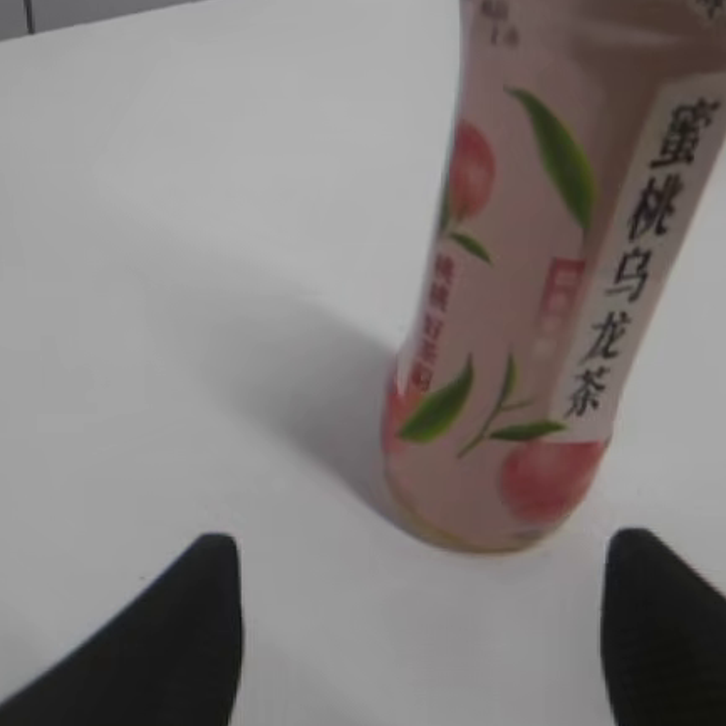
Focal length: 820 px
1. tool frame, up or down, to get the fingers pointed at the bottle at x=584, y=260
Move the gripper up.
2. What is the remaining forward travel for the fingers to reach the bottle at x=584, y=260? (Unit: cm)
6.8 centimeters in the pointing direction.
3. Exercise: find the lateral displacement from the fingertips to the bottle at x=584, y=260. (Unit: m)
Probably 0.034 meters right.
